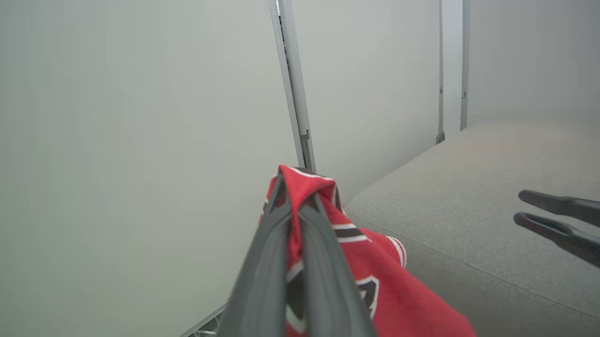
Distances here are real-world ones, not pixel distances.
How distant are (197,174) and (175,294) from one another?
32.1 centimetres

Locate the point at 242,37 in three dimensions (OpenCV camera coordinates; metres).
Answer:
(-0.153, -0.327, 0.594)

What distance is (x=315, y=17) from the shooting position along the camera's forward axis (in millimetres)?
726

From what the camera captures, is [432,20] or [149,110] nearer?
[149,110]

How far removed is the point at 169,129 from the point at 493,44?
4.546 ft

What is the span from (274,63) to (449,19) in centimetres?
108.5

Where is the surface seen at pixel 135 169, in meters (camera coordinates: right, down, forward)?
(-0.361, 0.017, 0.493)

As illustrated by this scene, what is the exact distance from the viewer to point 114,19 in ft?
1.408

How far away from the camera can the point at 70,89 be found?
40.6cm

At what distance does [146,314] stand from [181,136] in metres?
0.448

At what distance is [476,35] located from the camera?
1.071 metres

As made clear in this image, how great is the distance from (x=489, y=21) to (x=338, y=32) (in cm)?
78.5

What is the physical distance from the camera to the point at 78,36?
1.313 ft

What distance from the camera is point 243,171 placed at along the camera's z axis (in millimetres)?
657

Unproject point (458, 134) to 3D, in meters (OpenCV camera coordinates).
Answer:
(0.591, -0.101, 0.845)

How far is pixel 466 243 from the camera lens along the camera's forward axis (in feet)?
1.262

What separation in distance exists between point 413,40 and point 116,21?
117.9 cm

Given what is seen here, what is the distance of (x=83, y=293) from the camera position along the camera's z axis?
0.460 m

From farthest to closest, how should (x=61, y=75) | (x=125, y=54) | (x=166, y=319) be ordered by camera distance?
(x=166, y=319), (x=125, y=54), (x=61, y=75)

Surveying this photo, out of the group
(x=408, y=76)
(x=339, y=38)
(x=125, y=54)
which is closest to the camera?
(x=125, y=54)

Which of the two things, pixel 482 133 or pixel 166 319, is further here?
pixel 482 133

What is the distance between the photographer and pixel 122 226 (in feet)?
1.612

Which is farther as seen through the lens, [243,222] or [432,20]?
[432,20]
